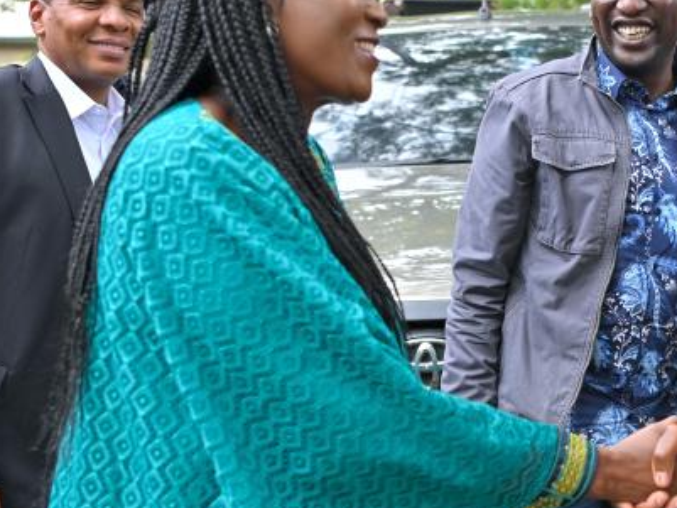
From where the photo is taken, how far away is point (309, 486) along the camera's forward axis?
173 cm

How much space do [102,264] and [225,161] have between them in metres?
0.24

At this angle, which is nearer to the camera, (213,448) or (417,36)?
(213,448)

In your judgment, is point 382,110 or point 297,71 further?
point 382,110

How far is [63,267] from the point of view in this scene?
113 inches

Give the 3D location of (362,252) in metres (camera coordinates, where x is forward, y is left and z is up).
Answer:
(1.96, -0.04, 0.00)

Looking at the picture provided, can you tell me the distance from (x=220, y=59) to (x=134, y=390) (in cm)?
48

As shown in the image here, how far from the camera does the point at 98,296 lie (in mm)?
1850

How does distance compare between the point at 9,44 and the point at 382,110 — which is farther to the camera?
the point at 9,44

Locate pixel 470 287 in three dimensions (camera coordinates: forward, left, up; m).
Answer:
(3.04, -0.31, -0.08)

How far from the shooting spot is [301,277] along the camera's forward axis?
66.9 inches

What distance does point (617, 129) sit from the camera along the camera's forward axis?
2.96 meters

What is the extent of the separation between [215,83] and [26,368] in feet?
3.80

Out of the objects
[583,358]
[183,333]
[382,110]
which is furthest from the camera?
[382,110]

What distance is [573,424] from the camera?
2933 millimetres

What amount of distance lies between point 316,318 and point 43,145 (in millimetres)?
1389

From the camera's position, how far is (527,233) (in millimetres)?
3029

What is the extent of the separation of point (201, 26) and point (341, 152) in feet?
9.42

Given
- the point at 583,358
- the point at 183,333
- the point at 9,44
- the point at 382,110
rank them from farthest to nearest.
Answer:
the point at 9,44, the point at 382,110, the point at 583,358, the point at 183,333

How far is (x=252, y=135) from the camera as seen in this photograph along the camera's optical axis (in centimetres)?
186

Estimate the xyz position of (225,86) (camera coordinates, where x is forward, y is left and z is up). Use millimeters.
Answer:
(1861, 156, 236)

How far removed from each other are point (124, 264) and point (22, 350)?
1.17 meters

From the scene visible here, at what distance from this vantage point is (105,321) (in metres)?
1.83
